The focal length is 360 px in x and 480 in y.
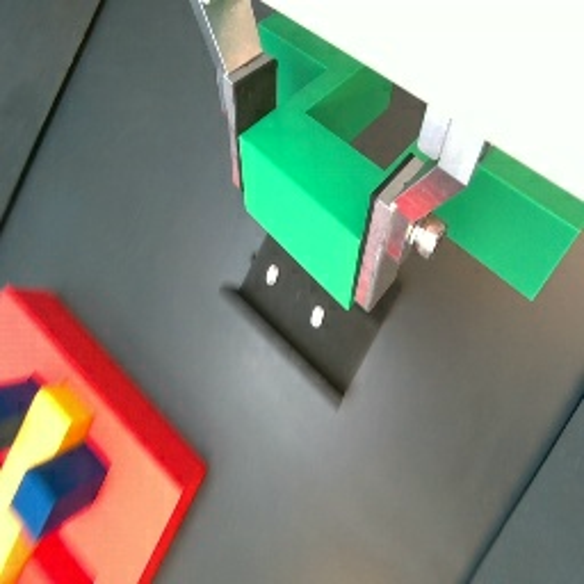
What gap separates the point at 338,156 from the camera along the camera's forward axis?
14.4cm

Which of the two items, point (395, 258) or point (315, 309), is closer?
point (395, 258)

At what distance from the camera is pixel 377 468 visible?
31.2cm

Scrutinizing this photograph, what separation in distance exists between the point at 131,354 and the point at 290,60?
0.914ft

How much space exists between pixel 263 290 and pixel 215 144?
12.2 cm

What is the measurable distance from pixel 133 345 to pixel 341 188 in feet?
0.990

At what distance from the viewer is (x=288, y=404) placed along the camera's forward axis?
331 millimetres

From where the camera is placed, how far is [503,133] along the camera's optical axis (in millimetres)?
65

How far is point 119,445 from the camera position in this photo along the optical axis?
0.307 meters

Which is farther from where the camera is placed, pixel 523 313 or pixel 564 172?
pixel 523 313

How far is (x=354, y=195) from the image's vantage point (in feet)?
0.436

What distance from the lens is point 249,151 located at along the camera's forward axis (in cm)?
14.8

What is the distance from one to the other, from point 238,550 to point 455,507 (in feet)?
0.646

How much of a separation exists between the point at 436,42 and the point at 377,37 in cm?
1.4

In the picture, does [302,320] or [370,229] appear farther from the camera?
[302,320]

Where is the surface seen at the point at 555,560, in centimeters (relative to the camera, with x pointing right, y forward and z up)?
(19.4, 25.5, -14.3)

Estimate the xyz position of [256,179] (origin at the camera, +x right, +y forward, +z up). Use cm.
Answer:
(-1.2, 15.2, 3.7)

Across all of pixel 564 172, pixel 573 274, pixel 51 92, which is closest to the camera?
pixel 564 172

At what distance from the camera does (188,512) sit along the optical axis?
1.145 feet

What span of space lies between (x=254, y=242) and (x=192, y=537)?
0.734ft

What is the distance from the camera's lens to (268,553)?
0.330 meters

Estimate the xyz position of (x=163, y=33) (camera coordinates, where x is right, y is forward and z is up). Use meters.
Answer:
(-0.129, 0.374, 0.207)

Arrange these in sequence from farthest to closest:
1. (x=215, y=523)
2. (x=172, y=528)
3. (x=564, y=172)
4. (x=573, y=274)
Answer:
(x=215, y=523)
(x=172, y=528)
(x=573, y=274)
(x=564, y=172)
